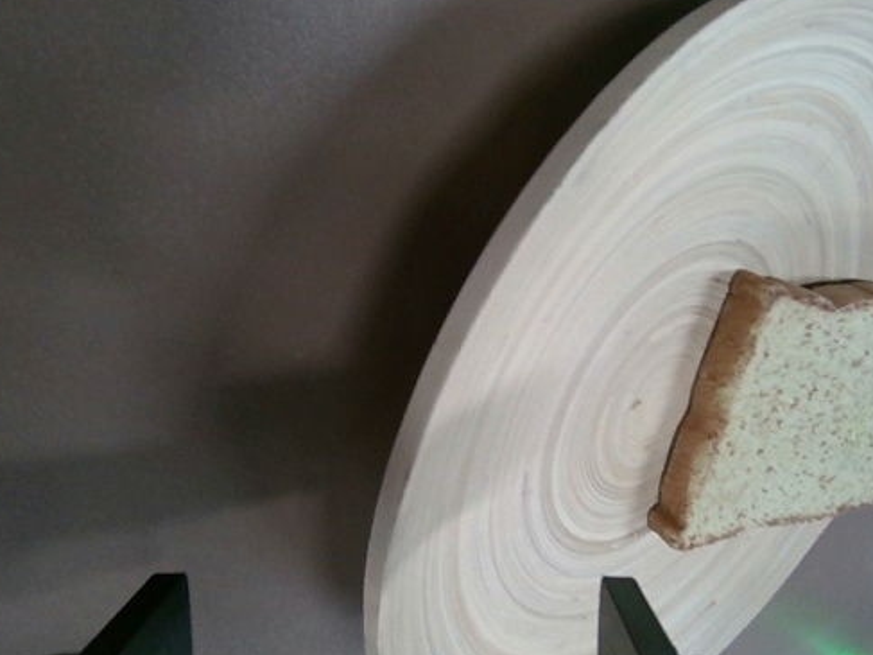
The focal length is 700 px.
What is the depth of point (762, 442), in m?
0.28
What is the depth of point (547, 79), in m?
0.19
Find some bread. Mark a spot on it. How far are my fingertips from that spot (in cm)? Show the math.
Where the fingertips would meet: pixel (394, 617), depth ≈ 16.4 cm
Bread: pixel (818, 410), depth ≈ 28.9 cm
Ahead = object depth − fingertip depth = 28.9 − 16.4 = 12.5 cm
Right of the fingertips ≈ 16.9 cm
Down from the fingertips ≈ -3.9 cm
Total distance = √(ahead² + right² + down²) = √(12.5² + 16.9² + (-3.9)²) = 21.4 cm
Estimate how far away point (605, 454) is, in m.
0.26
